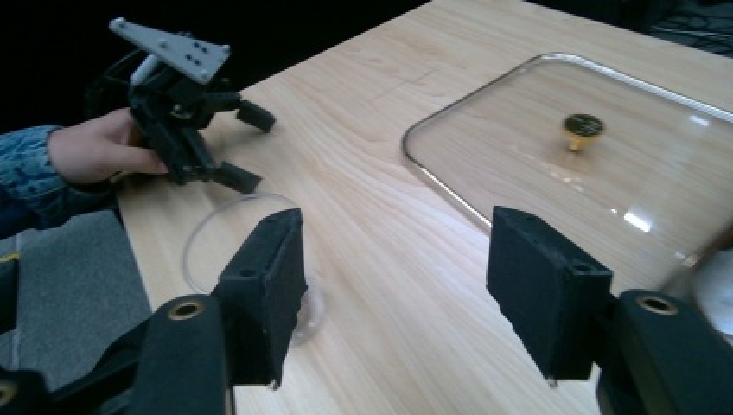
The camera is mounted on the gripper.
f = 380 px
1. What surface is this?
It is a light wood-grain tabletop.
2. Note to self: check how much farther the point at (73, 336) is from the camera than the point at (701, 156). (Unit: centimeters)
Approximately 73.2 centimeters.
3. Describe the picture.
Dark gripper jaws reach over a light wooden table with a clear round-rimmed object and a glass lid with a gold-coloured knob, while a hand in a denim sleeve holds another black gripper device.
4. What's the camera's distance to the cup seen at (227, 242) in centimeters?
Approximately 32.9 centimeters.
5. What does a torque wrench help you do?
It helps you tighten a bolt or nut to a set torque.
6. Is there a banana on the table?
No, there isn't one.
